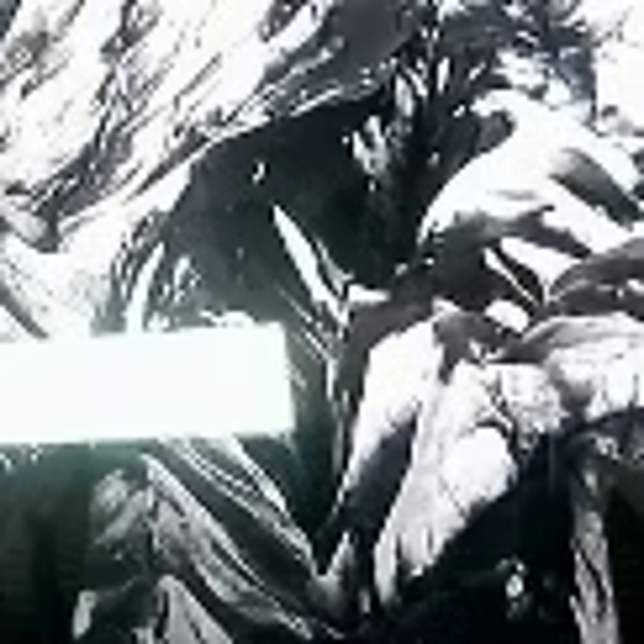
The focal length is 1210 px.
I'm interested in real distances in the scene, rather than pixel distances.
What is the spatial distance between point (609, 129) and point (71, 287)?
153mm

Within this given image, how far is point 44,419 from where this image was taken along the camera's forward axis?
0.351 meters

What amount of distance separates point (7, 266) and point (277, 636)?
0.131 m

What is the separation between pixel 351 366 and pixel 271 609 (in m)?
0.076

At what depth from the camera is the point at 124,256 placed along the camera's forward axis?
1.109ft

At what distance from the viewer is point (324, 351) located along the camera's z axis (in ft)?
1.090

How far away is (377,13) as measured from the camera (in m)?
0.314

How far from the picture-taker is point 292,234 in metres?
0.328

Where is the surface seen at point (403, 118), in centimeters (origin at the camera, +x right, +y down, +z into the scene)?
(2.1, -5.3, 31.7)

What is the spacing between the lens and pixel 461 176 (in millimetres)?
317

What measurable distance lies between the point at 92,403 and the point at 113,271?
3.9 cm

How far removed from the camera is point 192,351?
1.113ft

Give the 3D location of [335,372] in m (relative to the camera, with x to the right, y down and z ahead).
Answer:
(0.004, 0.014, 0.333)

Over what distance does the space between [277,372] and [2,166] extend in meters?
0.097

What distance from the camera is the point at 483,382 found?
32.5 centimetres

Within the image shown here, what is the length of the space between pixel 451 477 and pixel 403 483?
13 mm

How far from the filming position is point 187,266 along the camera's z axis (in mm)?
335

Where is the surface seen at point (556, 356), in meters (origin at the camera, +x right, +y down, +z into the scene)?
(0.062, 0.009, 0.320)
